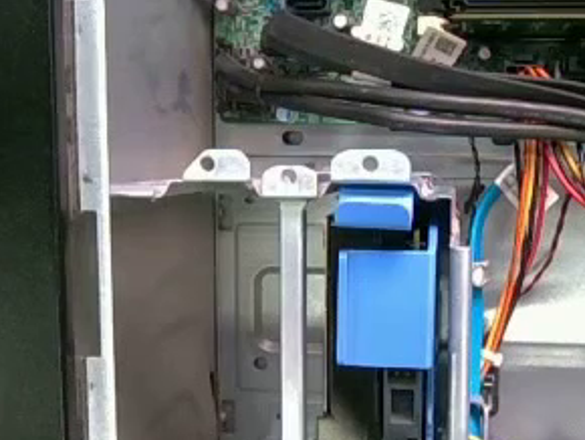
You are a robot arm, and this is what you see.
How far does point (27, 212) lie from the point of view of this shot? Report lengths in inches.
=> 6.7 in.
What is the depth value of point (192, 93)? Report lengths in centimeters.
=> 30.5 cm, roughly.
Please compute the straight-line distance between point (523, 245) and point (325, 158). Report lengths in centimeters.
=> 10.0 cm or so.
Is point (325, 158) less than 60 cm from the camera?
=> Yep
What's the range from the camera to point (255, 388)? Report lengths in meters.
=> I'd estimate 0.342 m.
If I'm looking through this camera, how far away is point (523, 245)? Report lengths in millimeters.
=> Approximately 250 mm.
